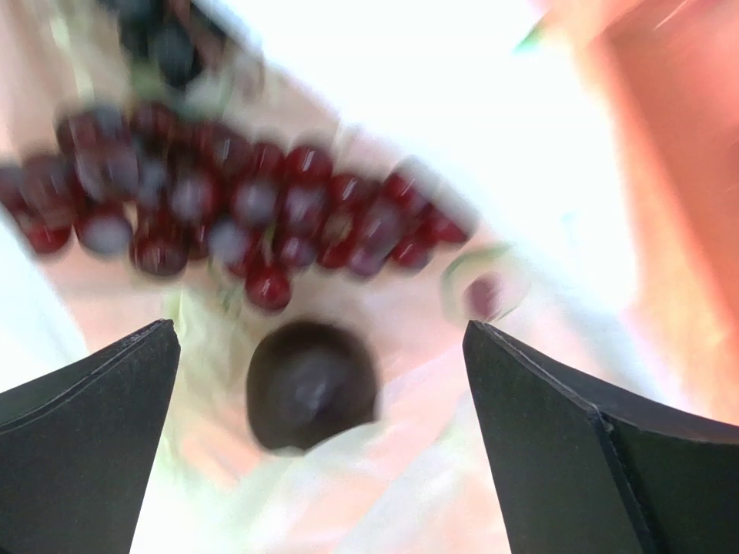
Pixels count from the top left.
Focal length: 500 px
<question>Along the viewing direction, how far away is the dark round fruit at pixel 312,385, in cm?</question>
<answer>21.8cm</answer>
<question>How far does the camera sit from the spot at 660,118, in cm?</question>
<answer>23.7cm</answer>
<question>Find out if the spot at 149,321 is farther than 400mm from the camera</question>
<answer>nope</answer>
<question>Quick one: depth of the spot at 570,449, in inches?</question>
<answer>3.5in</answer>
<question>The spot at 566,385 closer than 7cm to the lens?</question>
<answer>nope</answer>
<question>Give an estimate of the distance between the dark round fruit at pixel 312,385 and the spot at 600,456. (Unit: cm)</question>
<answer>15.3cm</answer>
